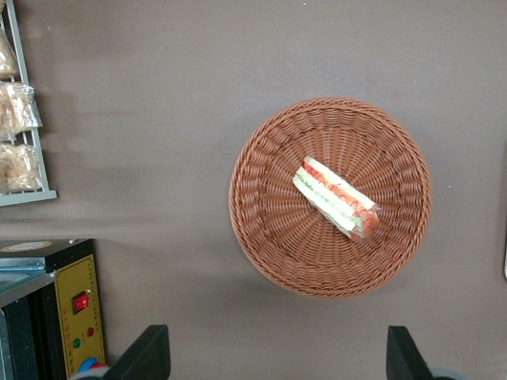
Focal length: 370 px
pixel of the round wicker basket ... (278, 236)
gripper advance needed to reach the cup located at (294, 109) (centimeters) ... can't see any cup
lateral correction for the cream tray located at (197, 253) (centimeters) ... not in frame
